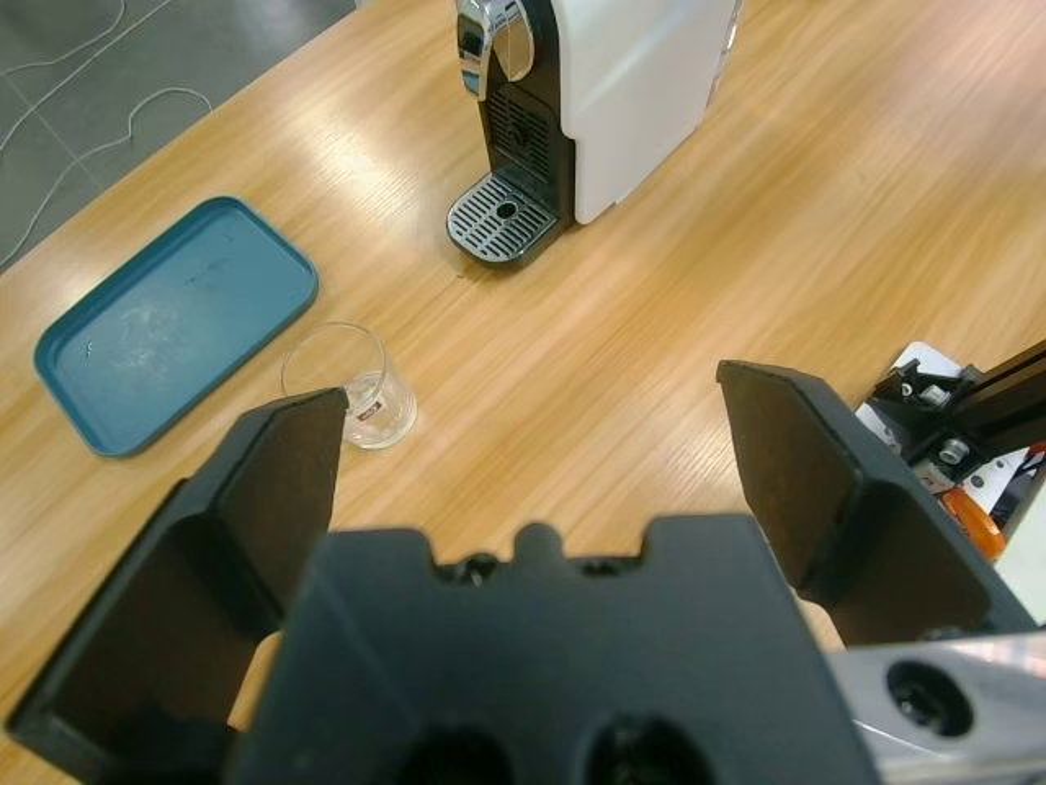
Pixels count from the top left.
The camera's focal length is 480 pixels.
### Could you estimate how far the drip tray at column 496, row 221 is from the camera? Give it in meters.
Somewhere near 0.429 meters.

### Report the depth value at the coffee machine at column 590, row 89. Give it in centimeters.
Around 32.0 centimeters.

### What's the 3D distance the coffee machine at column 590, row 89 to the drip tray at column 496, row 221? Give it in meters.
Best guess: 0.137 meters.

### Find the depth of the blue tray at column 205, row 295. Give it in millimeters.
Around 448 millimeters.

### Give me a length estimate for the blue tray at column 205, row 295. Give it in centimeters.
My estimate is 24.0 centimeters.

